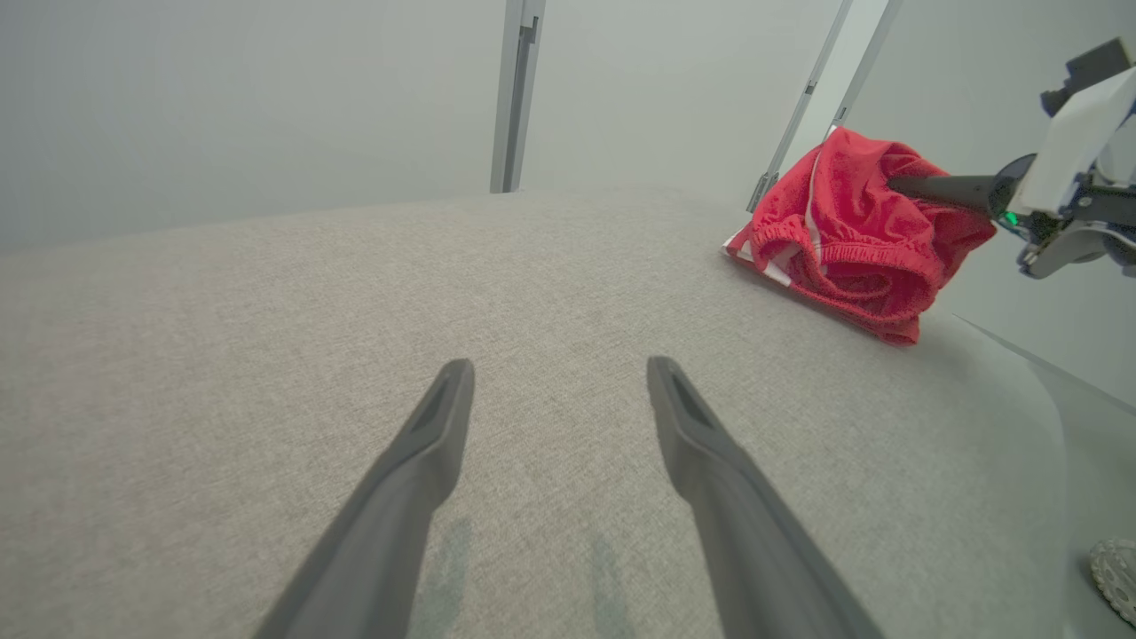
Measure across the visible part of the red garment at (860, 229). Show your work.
True size ≈ 13.5 cm
Edge pixels: (785, 175), (940, 288)
Apparent size = √((940 - 785)² + (288 - 175)²) = 192 px
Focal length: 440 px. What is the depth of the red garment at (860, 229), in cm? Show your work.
Depth = focal length × true size / apparent size = 440 × 13.5 / 192 = 30.9 cm
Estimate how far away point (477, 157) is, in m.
0.67
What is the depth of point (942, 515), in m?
0.19
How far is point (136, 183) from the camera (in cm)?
43.5
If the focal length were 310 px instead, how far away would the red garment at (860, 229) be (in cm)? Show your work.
Depth = focal length × true size / apparent size = 310 × 13.5 / 192 = 21.8 cm
